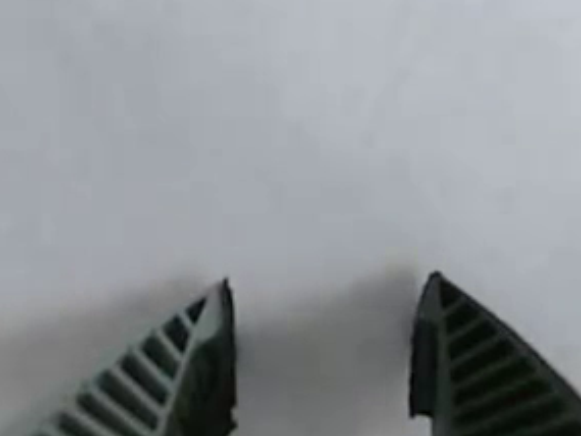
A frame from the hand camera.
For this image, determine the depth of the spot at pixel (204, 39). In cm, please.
Looks like 12.5 centimetres.

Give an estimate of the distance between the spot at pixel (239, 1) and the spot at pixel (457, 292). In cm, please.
Straight line: 4.9 centimetres.

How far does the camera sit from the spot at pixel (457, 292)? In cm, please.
The camera is 12.2 centimetres from the spot at pixel (457, 292).

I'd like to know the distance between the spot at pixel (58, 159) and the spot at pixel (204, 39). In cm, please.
2.6 centimetres or so.

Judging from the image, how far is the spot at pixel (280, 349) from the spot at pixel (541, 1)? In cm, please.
Approximately 6.2 centimetres.

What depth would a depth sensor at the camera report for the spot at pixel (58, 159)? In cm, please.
Close to 12.3 centimetres.

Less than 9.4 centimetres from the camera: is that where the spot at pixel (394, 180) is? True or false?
false

